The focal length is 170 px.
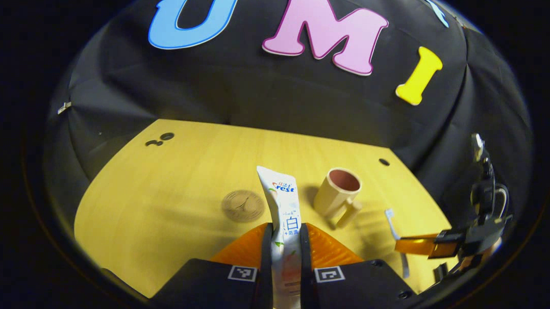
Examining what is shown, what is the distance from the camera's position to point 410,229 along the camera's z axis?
11.57 inches

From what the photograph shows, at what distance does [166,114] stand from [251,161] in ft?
1.446

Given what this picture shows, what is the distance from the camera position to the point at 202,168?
0.388 m

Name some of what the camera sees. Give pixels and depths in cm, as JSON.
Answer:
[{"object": "white toothpaste tube", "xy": [283, 206], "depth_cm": 13.1}]

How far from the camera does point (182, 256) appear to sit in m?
0.193

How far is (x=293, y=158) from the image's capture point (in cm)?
48.9

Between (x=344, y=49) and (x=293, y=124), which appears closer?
(x=344, y=49)

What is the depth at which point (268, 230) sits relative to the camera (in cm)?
12.2

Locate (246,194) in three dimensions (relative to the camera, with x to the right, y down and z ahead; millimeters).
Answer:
(-64, 100, 347)

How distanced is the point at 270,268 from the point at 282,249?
3.7 cm

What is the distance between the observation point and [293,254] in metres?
0.102

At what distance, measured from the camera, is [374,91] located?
1.482 feet

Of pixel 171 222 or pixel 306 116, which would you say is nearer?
pixel 171 222

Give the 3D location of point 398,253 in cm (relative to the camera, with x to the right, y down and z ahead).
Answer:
(28.3, 26.9, 23.0)

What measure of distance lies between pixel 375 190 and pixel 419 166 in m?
0.552

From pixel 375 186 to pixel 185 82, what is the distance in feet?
2.400

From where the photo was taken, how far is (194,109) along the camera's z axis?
53.5cm

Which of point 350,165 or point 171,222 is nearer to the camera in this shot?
point 171,222
